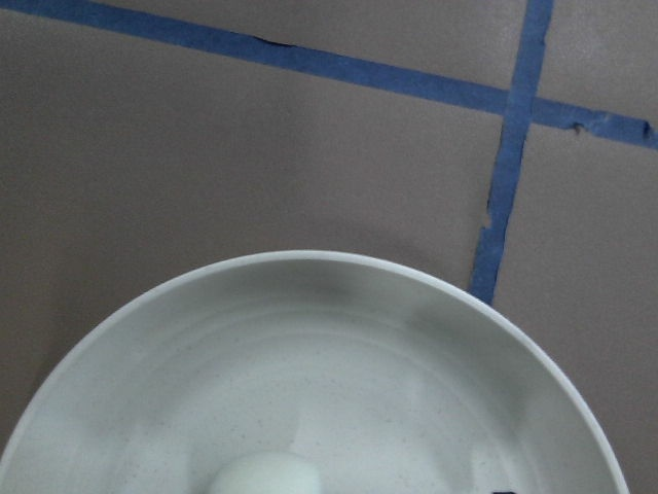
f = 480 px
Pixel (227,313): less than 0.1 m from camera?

no

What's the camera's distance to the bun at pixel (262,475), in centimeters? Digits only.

16.5

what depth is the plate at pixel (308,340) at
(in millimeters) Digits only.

169

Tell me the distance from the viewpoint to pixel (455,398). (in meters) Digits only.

0.166

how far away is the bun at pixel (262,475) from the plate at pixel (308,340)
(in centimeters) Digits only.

4.9

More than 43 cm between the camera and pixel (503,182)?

no

